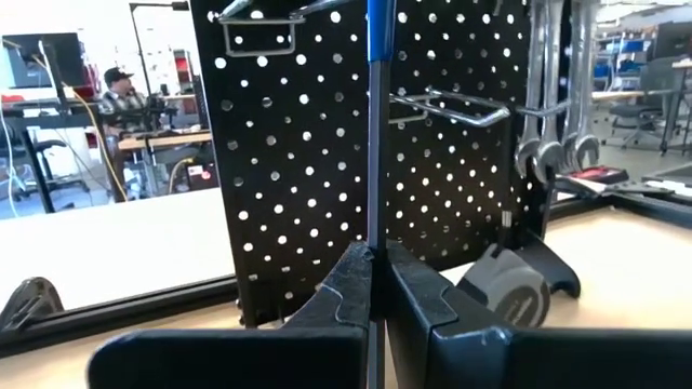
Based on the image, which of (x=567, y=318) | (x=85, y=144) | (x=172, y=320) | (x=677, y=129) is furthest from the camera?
(x=677, y=129)

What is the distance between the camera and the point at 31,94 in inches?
100.46

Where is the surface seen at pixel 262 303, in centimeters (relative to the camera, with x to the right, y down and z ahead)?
(-6.6, 8.1, 27.0)

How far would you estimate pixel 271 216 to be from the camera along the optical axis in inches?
10.05

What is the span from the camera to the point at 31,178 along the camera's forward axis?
3238 mm

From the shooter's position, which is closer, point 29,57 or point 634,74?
point 29,57

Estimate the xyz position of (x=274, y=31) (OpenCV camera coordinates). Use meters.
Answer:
(-0.046, -0.103, 0.216)

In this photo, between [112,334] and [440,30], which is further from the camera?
[112,334]

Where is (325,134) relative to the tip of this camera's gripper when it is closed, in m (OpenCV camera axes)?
(-0.026, -0.064, 0.142)

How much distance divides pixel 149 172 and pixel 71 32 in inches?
43.61

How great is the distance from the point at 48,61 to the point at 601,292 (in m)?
3.347

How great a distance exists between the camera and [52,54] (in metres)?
2.472

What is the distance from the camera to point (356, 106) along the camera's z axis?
0.254m

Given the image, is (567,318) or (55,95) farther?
(55,95)

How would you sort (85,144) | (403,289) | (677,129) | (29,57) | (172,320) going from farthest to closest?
(677,129) → (85,144) → (29,57) → (172,320) → (403,289)

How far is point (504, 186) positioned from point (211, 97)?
27.2 cm

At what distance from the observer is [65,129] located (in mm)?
2638

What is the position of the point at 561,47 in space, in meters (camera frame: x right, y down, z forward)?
(0.159, -0.112, 0.259)

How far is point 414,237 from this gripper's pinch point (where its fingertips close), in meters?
0.211

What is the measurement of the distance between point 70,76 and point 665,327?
3.374 m

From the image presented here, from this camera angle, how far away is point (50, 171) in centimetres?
337.1

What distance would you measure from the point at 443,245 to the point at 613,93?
516.8 cm

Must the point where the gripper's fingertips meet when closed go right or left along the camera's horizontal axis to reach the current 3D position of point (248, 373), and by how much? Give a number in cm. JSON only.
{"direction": "left", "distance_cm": 2.0}

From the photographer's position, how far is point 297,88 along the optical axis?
233 mm

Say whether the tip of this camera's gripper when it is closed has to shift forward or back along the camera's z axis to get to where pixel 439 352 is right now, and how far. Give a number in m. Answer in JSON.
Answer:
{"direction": "back", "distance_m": 0.054}

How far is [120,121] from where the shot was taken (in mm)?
2683

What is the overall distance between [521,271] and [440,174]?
115 mm
